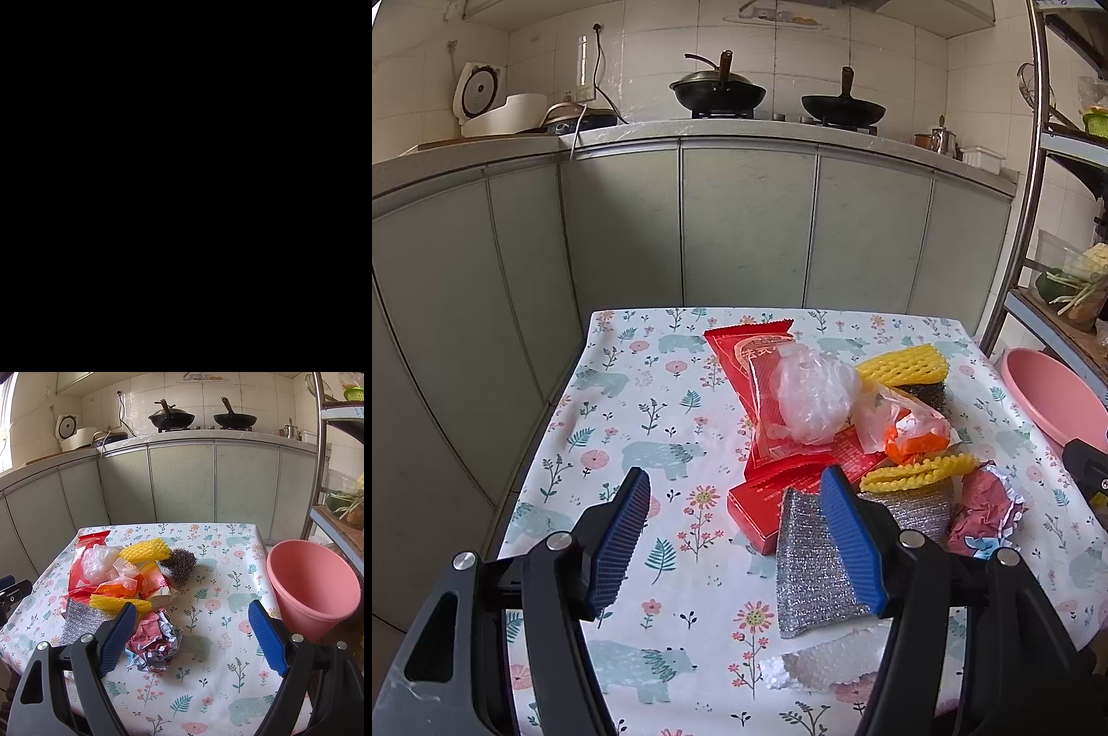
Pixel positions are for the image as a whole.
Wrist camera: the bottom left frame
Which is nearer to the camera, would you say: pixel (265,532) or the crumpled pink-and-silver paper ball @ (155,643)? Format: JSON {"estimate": "crumpled pink-and-silver paper ball @ (155,643)"}
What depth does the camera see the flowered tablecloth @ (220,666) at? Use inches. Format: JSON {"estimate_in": 6.5}
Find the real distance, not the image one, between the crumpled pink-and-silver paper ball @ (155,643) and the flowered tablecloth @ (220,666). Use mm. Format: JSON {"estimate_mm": 80}
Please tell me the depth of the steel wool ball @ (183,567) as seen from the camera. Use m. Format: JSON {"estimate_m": 0.276}
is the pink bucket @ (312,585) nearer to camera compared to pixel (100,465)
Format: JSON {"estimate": true}
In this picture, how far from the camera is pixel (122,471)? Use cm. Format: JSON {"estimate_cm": 99.8}
